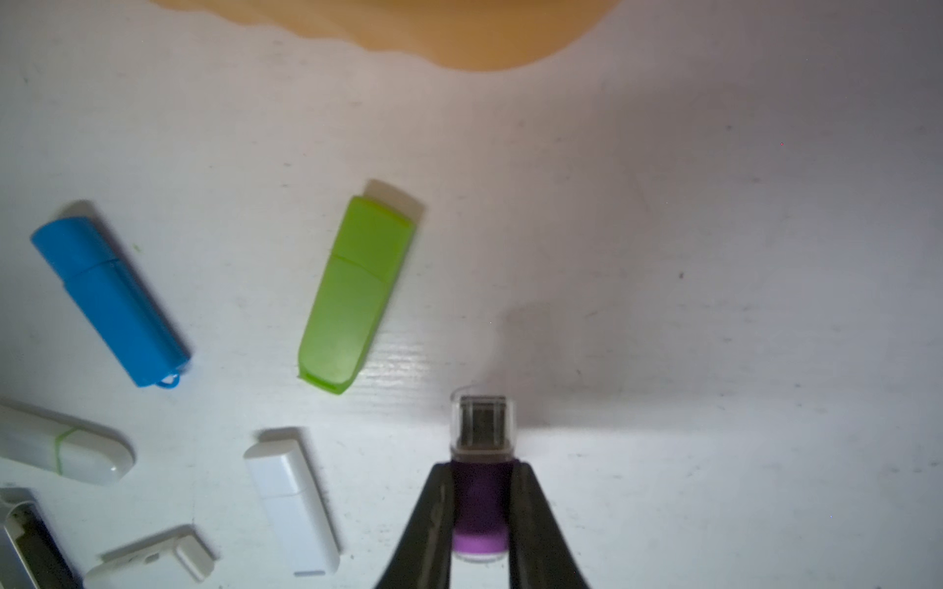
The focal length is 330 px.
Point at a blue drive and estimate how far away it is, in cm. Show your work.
Position in the image: (99, 283)
Edge pixels: (89, 320), (138, 284)
Apparent size = sqrt((138 - 89)**2 + (320 - 284)**2) = 61 px
Real size ~ 1.7 cm
Distance = focal length * real size / apparent size = 330 * 1.7 / 61 = 9.2 cm
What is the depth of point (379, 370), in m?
0.110
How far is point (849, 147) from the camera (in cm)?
8.5
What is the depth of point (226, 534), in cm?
13.7
